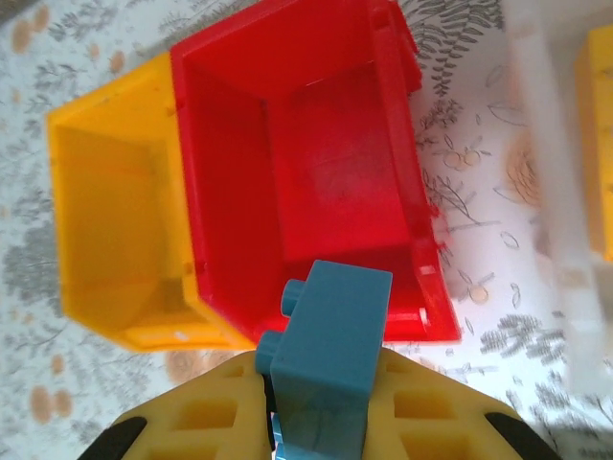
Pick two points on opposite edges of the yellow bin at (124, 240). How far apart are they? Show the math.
True span ≈ 17.8 cm
Edges: (91, 93), (164, 348)
Span in the image = sqrt((164 - 91)^2 + (348 - 93)^2) = 265 px
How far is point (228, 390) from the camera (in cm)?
7.1
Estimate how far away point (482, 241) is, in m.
0.207
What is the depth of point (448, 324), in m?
0.171
